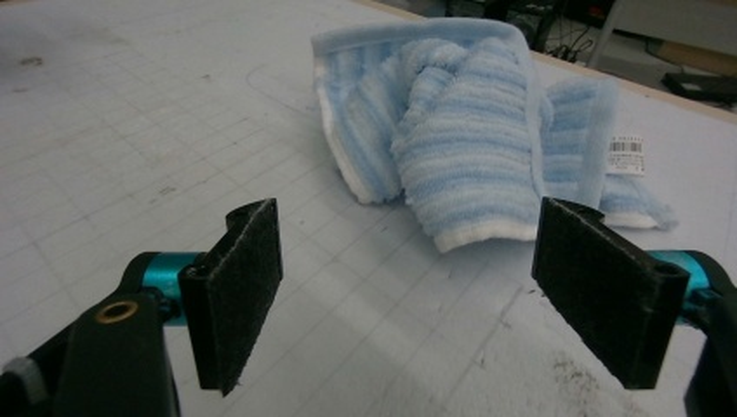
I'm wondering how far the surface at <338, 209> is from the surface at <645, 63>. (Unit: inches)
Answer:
94.1 inches
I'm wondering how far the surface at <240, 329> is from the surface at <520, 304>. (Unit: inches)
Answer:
5.4 inches
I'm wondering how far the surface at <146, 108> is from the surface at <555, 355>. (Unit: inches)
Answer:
11.9 inches
